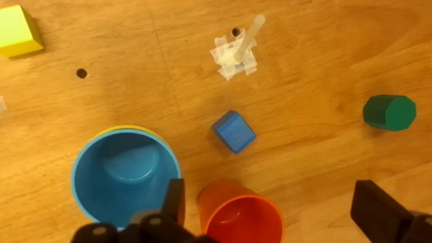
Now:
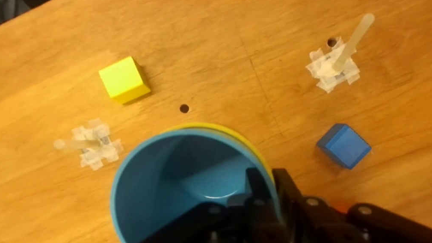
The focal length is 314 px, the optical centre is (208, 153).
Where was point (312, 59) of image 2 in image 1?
[216, 45]
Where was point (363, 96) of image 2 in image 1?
[257, 88]
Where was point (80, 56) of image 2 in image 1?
out of view
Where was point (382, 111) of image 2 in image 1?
[271, 104]
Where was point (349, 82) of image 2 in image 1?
[247, 73]
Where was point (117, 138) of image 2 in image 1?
[0, 95]
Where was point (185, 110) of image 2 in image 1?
[82, 75]
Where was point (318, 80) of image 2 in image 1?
[219, 66]
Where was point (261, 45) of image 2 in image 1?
[168, 22]
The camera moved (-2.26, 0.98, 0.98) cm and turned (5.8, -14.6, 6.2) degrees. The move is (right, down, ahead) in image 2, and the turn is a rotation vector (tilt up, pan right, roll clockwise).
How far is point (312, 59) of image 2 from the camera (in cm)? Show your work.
Match in image 1: (216, 45)
Lens distortion: small
Without the rotation = (216, 45) rotated by (-5.8, 14.6, -6.2) degrees = (286, 72)
Disparity in x = 286 - 312 = -26 px
Pixels from centre = 286 - 208 = 78 px
Depth = (focal length * move right - pixels from centre * move ahead) / disparity = (314 * (-2.26) - 78 * 0.98) / (-26) = (-709.64 - 76.44) / (-26) = -786.08 / (-26) = 30.2 cm
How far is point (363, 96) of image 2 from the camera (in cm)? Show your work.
Match in image 1: (257, 88)
Lens distortion: small
Without the rotation = (257, 88) rotated by (-5.8, 14.6, -6.2) degrees = (336, 108)
Disparity in x = 336 - 363 = -27 px
Pixels from centre = 336 - 208 = 128 px
Depth = (focal length * move right - pixels from centre * move ahead) / disparity = (314 * (-2.26) - 128 * 0.98) / (-27) = (-709.64 - 125.44) / (-27) = -835.08 / (-27) = 30.9 cm
